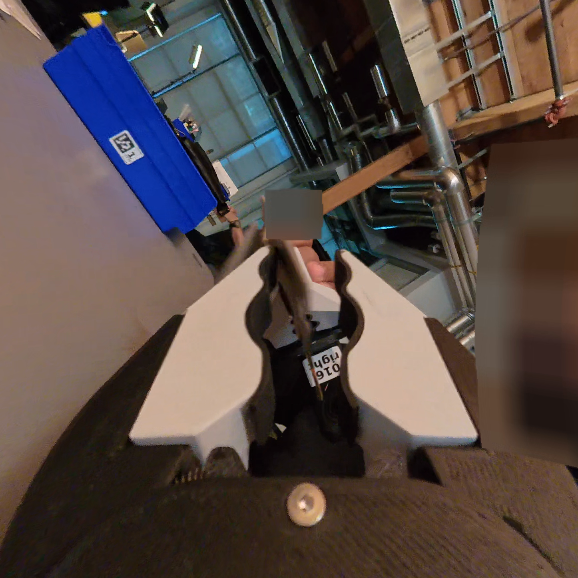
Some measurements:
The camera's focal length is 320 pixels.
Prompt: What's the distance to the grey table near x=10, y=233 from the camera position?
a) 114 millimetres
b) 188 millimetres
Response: b

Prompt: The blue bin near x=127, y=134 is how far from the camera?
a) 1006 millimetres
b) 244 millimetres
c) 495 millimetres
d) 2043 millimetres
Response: c

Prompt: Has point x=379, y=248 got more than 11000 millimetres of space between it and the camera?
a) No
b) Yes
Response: a

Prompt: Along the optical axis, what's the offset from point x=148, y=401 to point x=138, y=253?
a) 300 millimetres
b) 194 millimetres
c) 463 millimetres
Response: a

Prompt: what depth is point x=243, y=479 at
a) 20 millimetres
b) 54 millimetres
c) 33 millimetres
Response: b

